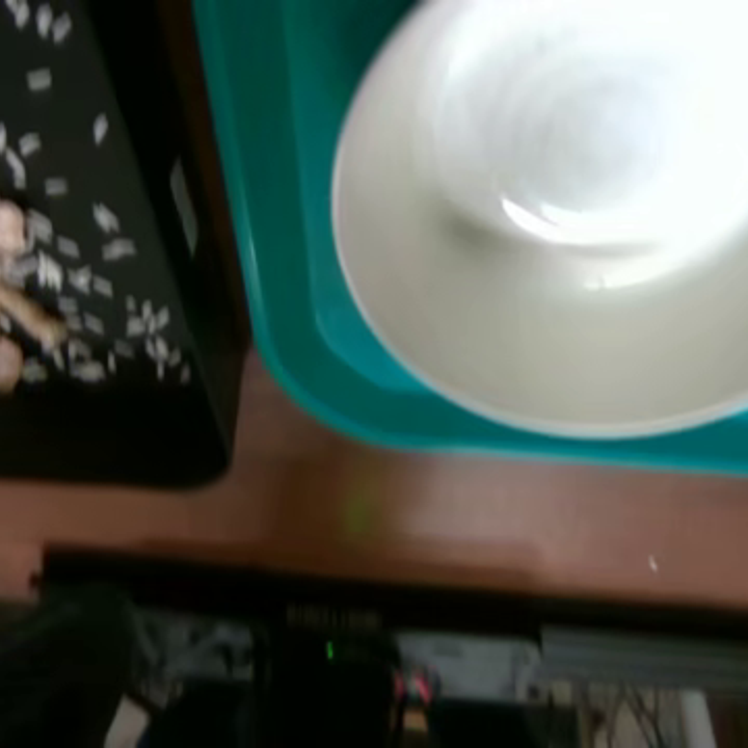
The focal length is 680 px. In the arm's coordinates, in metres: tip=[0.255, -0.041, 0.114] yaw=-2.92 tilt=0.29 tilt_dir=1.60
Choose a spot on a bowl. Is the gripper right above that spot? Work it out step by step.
Bowl: pixel (645, 173)
Spot straight below the gripper: (474, 216)
Offset right in the picture ≈ 0.043 m
Offset up in the picture ≈ 0.011 m
Picture right, in the arm's axes = (cos(yaw), sin(yaw)) = (cos(-2.92), sin(-2.92)) = (-0.976, -0.220)
Picture up, in the arm's axes = (-sin(yaw), cos(yaw)) = (0.220, -0.976)
Move = offset right · picture right + offset up · picture up = 0.043 · (-0.976, -0.220) + 0.011 · (0.220, -0.976) = (-0.040, -0.020) m
Target = tip + move = (0.255, -0.041) + (-0.040, -0.020) = (0.215, -0.061) m
Length of the move = √((-0.040)² + (-0.020)²) = 0.045 m
Lined up (within 0.02 m)? 0.045 ≥ 0.02, so no
